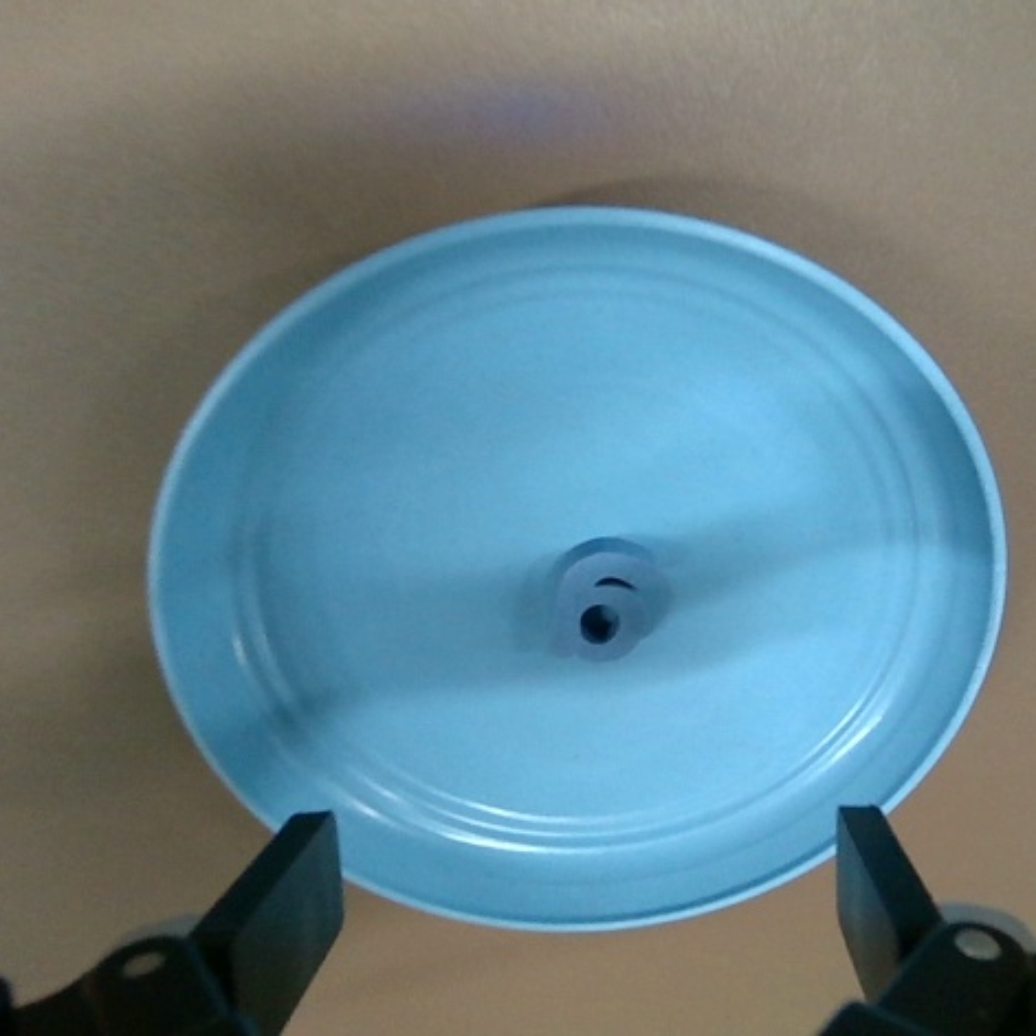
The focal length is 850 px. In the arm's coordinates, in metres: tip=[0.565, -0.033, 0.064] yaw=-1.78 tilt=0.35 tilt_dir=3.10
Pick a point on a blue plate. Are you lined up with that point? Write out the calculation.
Blue plate: pixel (518, 388)
Where the gripper would land: (587, 641)
Error right in the image ≈ -0.013 m
Error up in the image ≈ 0.067 m
Image right, in the arm's axes = (cos(yaw), sin(yaw)) = (cos(-1.78), sin(-1.78)) = (-0.208, -0.978)
Image up, in the arm's axes = (-sin(yaw), cos(yaw)) = (0.978, -0.208)
Move = error right × image right + error up × image up = -0.013 × (-0.208, -0.978) + 0.067 × (0.978, -0.208) = (0.068, -0.001) m
Target = tip + move = (0.565, -0.033) + (0.068, -0.001) = (0.633, -0.034) m
Length of the move = √(0.068² + (-0.001)²) = 0.068 m
Lined up (within 0.02 m)? 0.068 ≥ 0.02, so no
